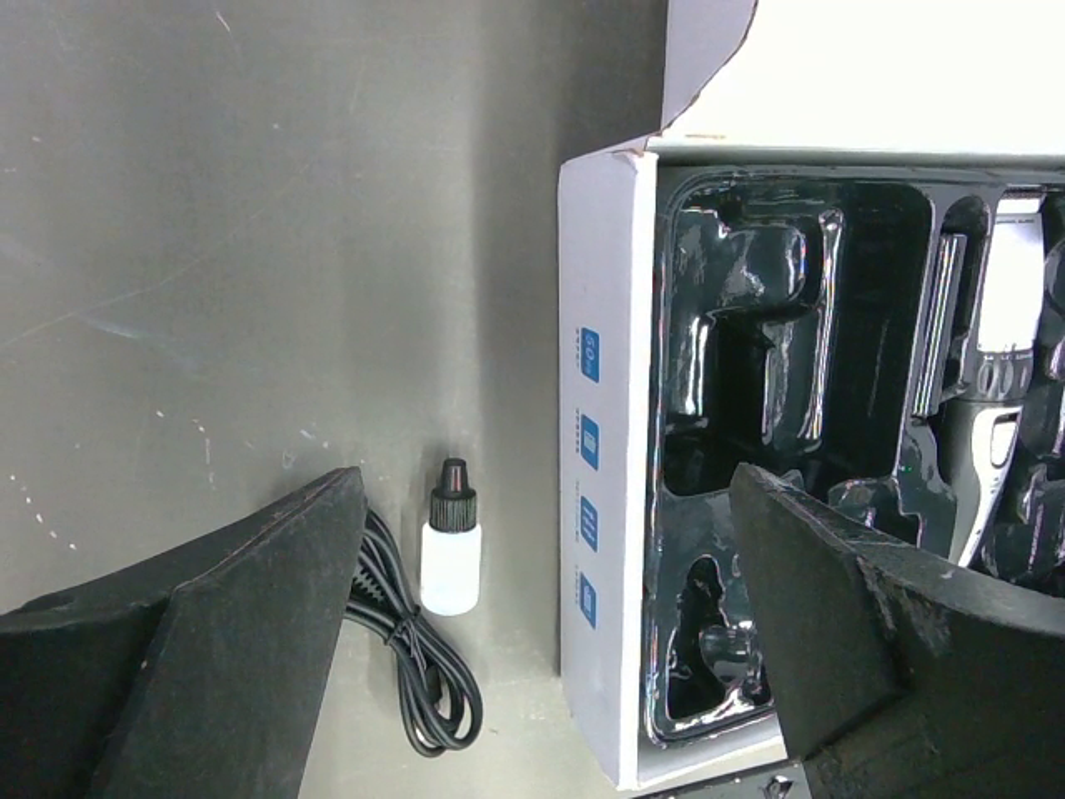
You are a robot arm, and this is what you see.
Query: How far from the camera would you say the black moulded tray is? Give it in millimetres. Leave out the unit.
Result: 241
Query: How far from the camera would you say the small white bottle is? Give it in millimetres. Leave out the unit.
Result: 222
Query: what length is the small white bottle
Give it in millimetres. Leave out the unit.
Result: 56
